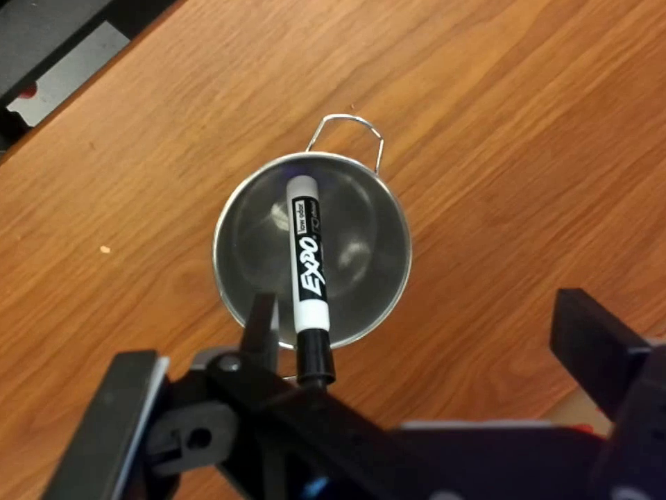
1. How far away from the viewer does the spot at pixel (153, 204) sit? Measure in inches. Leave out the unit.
11.4
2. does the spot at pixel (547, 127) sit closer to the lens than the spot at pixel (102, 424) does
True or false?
false
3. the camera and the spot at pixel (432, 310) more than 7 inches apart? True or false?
true
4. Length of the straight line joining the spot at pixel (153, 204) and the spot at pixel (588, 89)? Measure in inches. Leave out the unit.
10.3
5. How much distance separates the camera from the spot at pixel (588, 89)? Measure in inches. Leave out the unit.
11.8
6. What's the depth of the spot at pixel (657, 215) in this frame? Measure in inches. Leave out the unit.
12.5
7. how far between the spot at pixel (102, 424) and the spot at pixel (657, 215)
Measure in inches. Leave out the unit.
13.3
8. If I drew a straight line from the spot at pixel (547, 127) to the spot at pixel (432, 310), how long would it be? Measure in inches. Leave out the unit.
5.0
